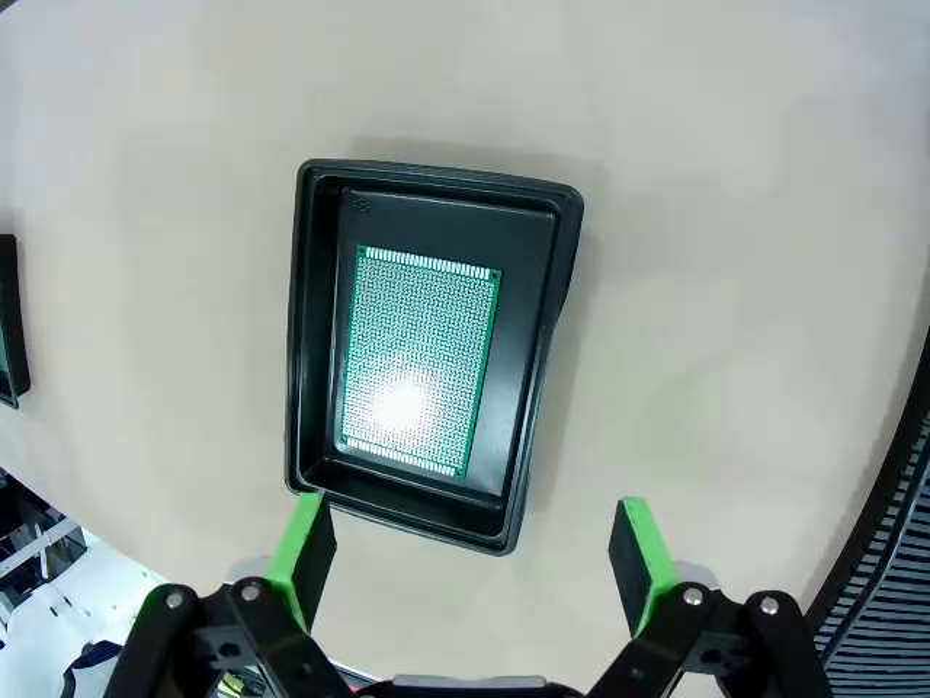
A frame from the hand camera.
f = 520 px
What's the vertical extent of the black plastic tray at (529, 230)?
around 0.030 metres
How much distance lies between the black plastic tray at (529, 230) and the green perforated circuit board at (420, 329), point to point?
around 0.078 metres
